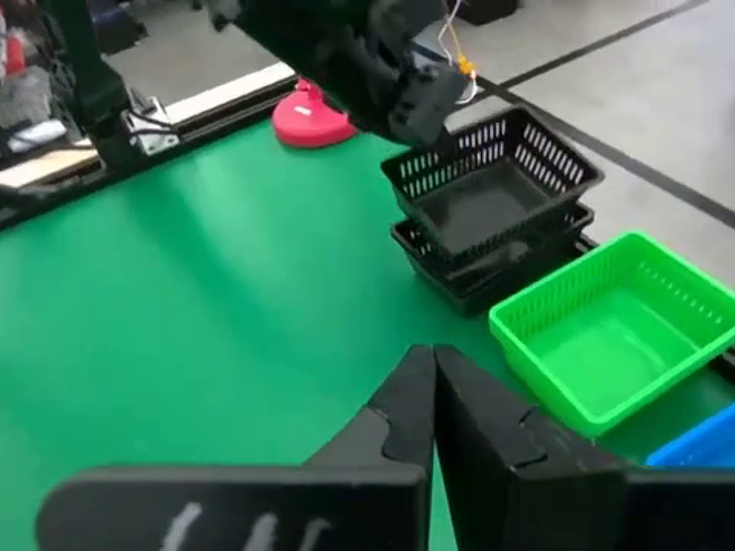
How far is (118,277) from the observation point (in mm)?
587

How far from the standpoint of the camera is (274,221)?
60.8 cm

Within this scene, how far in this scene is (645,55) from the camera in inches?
93.53

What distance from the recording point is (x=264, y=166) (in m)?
0.694

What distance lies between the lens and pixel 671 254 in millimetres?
372

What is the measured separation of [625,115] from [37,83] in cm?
291.4

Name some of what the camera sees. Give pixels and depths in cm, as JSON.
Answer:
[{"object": "black basket", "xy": [490, 167], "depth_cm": 48.9}]

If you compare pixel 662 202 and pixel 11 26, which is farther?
pixel 11 26

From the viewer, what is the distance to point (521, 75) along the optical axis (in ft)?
7.942

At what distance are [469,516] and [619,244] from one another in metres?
0.374

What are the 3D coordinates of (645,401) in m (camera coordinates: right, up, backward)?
(0.180, -0.082, -0.312)

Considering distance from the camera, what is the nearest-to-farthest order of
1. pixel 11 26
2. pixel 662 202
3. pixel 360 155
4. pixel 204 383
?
pixel 204 383, pixel 360 155, pixel 662 202, pixel 11 26

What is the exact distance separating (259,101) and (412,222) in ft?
1.532

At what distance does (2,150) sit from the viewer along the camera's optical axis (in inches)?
95.93

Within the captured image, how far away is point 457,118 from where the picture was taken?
2229 mm

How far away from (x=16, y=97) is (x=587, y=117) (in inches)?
108.98

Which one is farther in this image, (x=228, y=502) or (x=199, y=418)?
(x=199, y=418)

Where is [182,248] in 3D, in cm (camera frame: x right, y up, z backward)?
(-22.3, 3.2, -60.2)
